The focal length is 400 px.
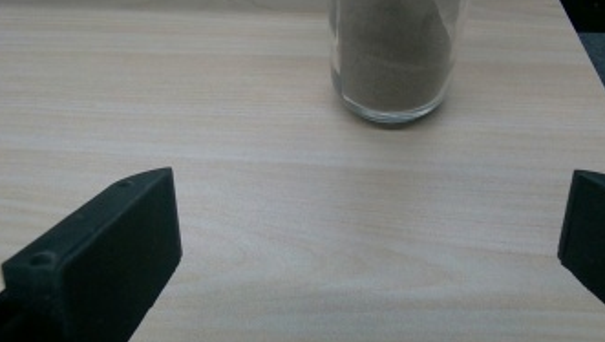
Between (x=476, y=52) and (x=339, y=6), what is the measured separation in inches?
3.86

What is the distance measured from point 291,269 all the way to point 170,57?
0.14 metres

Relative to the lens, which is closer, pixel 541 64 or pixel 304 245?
pixel 304 245

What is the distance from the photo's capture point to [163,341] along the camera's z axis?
12.6 centimetres

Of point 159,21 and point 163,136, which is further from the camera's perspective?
point 159,21

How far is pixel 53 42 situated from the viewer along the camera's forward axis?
24.1cm

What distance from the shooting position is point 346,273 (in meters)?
0.13

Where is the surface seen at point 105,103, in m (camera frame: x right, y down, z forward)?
(-0.096, -0.033, 0.201)

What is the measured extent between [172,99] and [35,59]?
0.319 ft

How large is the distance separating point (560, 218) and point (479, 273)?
0.04 meters

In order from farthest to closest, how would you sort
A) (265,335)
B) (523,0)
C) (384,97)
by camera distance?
1. (523,0)
2. (384,97)
3. (265,335)

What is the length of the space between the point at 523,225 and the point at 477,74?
8.6 cm

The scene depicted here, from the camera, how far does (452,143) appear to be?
16.3 cm

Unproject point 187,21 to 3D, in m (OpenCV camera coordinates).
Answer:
(-0.070, -0.091, 0.243)

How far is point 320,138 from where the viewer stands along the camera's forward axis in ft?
0.56

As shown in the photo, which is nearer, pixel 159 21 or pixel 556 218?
pixel 556 218

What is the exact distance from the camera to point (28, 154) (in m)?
0.18

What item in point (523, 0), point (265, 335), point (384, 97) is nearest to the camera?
point (265, 335)

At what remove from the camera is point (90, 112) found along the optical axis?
0.647 ft

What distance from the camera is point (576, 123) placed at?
0.16 metres

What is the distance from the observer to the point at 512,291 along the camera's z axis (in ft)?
0.40

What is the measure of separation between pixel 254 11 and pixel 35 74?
0.409ft

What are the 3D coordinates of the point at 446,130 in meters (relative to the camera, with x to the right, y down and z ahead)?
(0.063, -0.017, 0.167)
